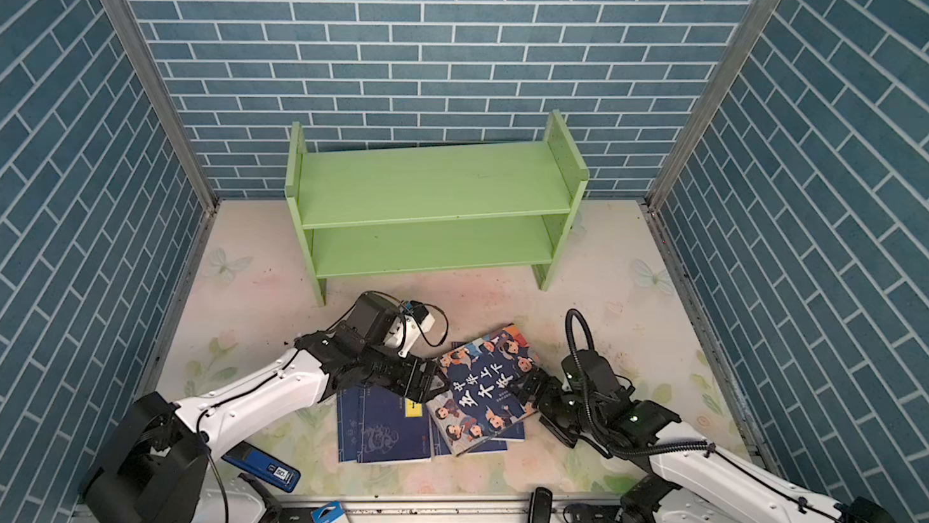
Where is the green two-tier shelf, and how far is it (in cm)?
(369, 212), 82.9 cm
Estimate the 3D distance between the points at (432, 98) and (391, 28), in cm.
18.1
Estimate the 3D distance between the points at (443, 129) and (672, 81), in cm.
51.5
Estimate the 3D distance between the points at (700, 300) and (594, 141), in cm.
45.2
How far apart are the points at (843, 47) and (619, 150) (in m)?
0.470
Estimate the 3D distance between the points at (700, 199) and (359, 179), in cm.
80.1
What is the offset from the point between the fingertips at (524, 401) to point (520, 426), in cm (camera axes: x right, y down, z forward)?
-1.1, 3.9, -1.8
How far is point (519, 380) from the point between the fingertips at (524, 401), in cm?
6.5
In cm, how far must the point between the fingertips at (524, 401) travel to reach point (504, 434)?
7.2
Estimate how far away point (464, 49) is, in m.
0.965
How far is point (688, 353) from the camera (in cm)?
97.6
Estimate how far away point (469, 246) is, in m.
0.978
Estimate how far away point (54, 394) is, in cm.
73.5
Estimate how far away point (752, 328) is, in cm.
92.3
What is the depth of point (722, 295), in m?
1.015
